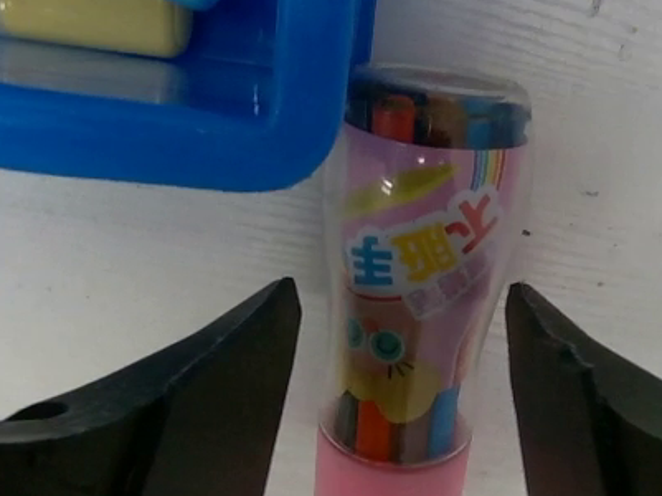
- Measure the gap from the fingertips to the blue tray at (246, 116).
- 6.7 centimeters
